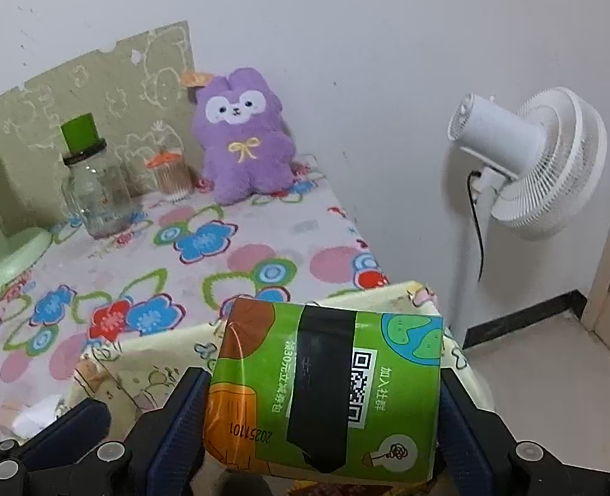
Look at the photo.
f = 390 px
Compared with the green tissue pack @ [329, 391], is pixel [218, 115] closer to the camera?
no

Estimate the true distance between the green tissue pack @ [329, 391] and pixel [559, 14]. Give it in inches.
36.4 in

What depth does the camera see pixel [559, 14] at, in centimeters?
59.2 cm

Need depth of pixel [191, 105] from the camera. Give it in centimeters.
60.8 cm

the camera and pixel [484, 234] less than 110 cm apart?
yes

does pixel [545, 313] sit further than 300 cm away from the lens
no

